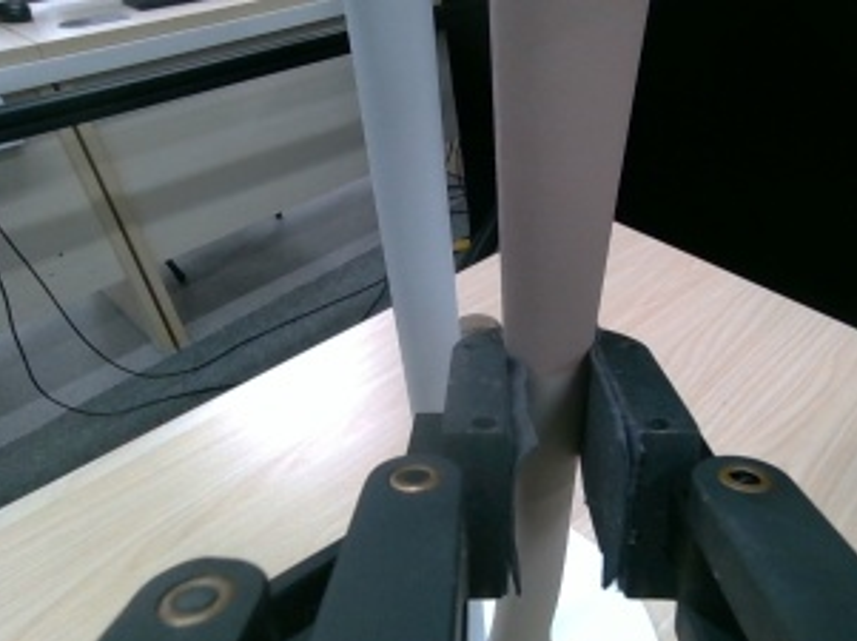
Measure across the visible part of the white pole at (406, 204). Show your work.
Actual size: about 1.9 cm
Endpoints: (378, 208), (449, 199)
Size in the image = sqrt((449 - 378)^2 + (208 - 199)^2) = 72 px
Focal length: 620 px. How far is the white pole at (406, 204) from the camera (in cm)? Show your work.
Depth = focal length * actual size / size in the image = 620 * 1.9 / 72 = 16.4 cm
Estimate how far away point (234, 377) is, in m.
1.57
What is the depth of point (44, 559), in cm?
40.2
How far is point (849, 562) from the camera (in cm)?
5.7
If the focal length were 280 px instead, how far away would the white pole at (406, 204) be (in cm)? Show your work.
Depth = focal length * actual size / size in the image = 280 * 1.9 / 72 = 7.4 cm
